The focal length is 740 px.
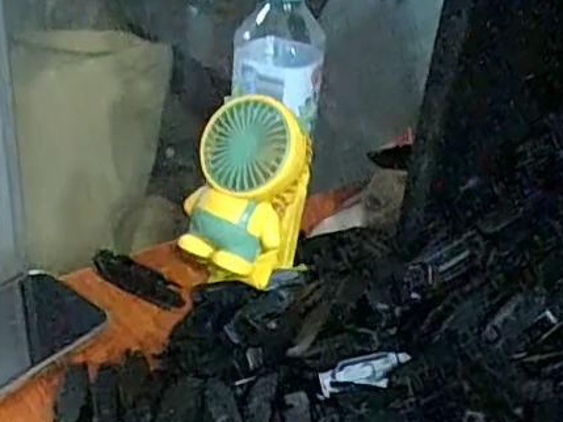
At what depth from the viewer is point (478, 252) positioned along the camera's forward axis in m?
0.456

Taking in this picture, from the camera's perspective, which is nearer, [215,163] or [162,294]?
[215,163]

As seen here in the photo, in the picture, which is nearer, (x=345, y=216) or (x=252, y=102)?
(x=252, y=102)

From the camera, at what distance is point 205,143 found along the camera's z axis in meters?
0.465

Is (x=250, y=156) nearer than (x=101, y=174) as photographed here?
Yes

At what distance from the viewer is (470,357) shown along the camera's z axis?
39.1 centimetres

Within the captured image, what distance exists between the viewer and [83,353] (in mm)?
449

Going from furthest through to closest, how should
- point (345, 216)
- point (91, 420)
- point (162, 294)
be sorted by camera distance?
point (345, 216)
point (162, 294)
point (91, 420)

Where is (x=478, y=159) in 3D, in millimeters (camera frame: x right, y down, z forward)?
(133, -35, 506)

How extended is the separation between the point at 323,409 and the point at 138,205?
60.3 cm

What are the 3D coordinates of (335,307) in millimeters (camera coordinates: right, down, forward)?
(31, 57, 436)

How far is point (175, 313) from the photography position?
1.657 ft

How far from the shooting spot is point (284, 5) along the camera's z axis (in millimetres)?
527

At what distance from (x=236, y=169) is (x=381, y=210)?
0.528 ft

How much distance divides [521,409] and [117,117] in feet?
1.961

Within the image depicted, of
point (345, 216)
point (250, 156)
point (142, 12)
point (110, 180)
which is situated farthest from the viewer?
point (110, 180)

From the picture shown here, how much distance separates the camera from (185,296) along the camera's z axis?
1.677 ft

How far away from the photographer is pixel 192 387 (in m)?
0.418

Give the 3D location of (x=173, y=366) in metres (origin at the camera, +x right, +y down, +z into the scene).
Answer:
(-0.064, 0.092, 0.435)

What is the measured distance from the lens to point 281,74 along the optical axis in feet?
1.723

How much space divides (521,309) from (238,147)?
0.190m

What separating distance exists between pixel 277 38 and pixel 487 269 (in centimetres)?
24.2

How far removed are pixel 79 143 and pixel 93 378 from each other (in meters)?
0.347
